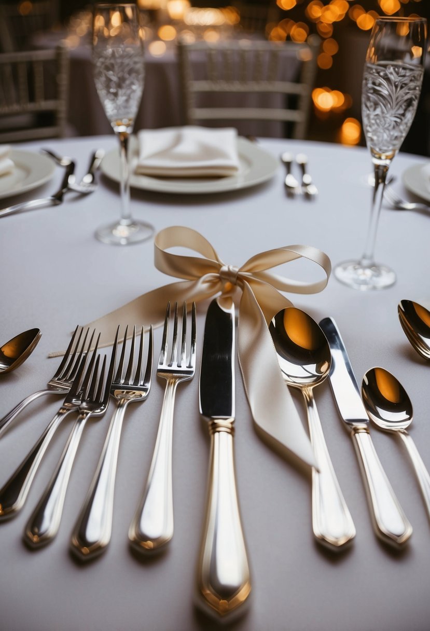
camera distance: the silver cutlery at [222, 481] less than the ribbon loop?
Answer: yes
Is the spoon at [304, 376] less than 30 cm from the camera?
Answer: no
How far away does the champagne flute at [386, 125] sit from the point where this was shot? A rough figure will do.
Answer: Depth: 55 cm.
How far do you reckon the champagne flute at [386, 125] is from the spoon at [304, 376]? A rough figure will do.
Answer: roughly 23 cm
Does the spot at pixel [315, 484] lie beyond 70 cm of the camera?
Answer: no
